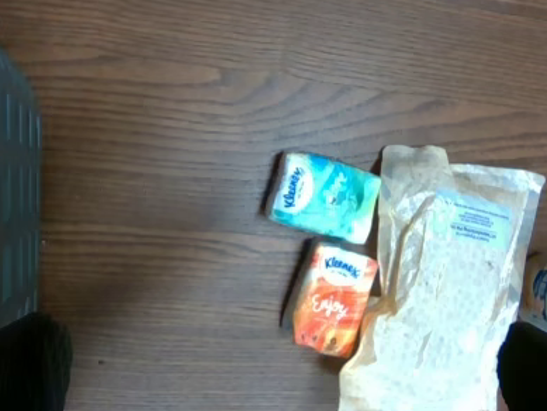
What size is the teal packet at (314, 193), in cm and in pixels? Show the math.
True size ≈ 7.3 cm
Edges: (276, 183), (372, 208)
Size in the image = sqrt((372 - 276)^2 + (208 - 183)^2) = 99 px
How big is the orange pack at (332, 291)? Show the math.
True size ≈ 7.5 cm
Edges: (313, 348), (346, 251)
Size in the image = sqrt((346 - 313)^2 + (348 - 251)^2) = 102 px
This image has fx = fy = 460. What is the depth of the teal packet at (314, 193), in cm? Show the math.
Depth = focal length * true size / size in the image = 460 * 7.3 / 99 = 33.9 cm
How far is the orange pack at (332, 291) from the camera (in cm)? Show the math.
Depth = focal length * true size / size in the image = 460 * 7.5 / 102 = 33.8 cm
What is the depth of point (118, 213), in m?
0.327
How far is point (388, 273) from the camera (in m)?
0.337
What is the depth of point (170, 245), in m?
0.335
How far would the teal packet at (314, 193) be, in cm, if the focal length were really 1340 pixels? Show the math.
Depth = focal length * true size / size in the image = 1340 * 7.3 / 99 = 98.8 cm
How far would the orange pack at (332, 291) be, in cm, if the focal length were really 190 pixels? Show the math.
Depth = focal length * true size / size in the image = 190 * 7.5 / 102 = 14.0 cm
